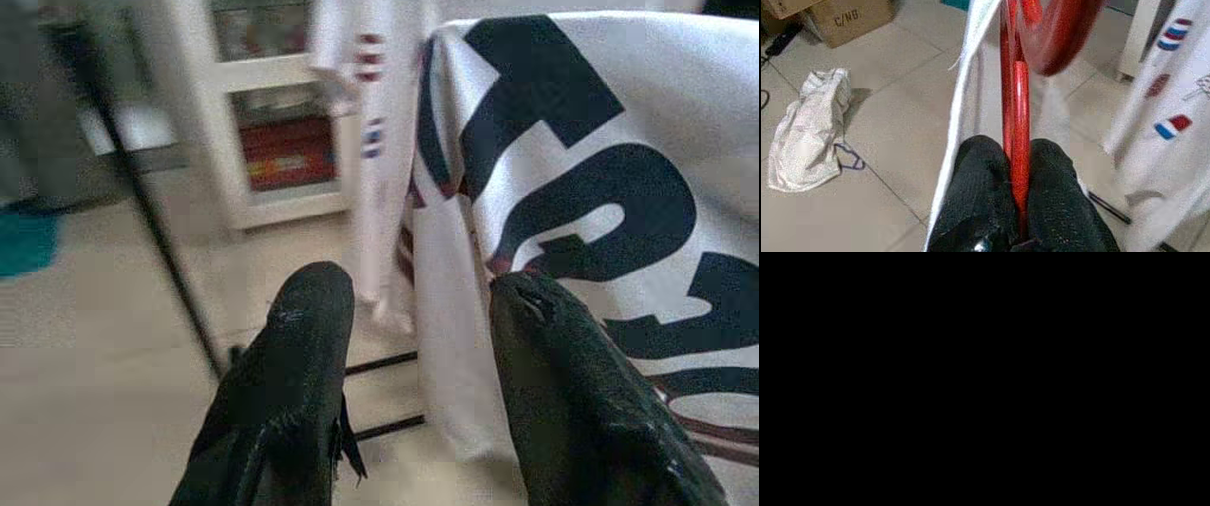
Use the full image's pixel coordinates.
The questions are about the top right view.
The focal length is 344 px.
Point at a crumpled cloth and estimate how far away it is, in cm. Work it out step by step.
Location: (809, 130)
Edge pixels: (778, 125), (841, 134)
Span in pixels = √((841 - 778)² + (134 - 125)²) = 64 px
Actual span ≈ 20.9 cm
Depth = focal length × actual span / span in pixels = 344 × 20.9 / 64 = 112.3 cm
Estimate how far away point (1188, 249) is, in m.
0.822
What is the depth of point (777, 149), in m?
1.044
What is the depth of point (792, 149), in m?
1.015
